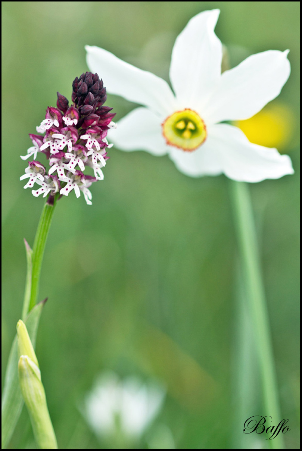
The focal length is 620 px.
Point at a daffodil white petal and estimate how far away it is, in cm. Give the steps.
Position in the image: (196, 59)
Opposite edges: (186, 107), (206, 11)
Apparent size = sqrt((206 - 186)^2 + (107 - 11)^2) = 98 px
Actual size ≈ 2.6 cm
Distance = focal length * actual size / apparent size = 620 * 2.6 / 98 = 16.4 cm
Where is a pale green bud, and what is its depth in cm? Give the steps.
Position in the image: (34, 392)
Opposite edges: (18, 321), (47, 448)
Apparent size = sqrt((47 - 18)^2 + (448 - 321)^2) = 130 px
Actual size ≈ 3.0 cm
Distance = focal length * actual size / apparent size = 620 * 3.0 / 130 = 14.3 cm
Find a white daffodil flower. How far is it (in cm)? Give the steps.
Position in the image: (199, 105)
Opposite edges: (87, 62), (291, 163)
Apparent size = sqrt((291 - 87)^2 + (163 - 62)^2) = 228 px
Actual size ≈ 6.4 cm
Distance = focal length * actual size / apparent size = 620 * 6.4 / 228 = 17.4 cm
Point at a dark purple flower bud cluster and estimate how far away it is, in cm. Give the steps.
Position in the image: (71, 141)
Opposite edges: (49, 201), (98, 75)
Apparent size = sqrt((98 - 49)^2 + (201 - 75)^2) = 135 px
Actual size ≈ 2.9 cm
Distance = focal length * actual size / apparent size = 620 * 2.9 / 135 = 13.3 cm
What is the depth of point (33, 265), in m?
0.142
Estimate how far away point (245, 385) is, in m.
0.225
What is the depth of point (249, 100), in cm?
16.9
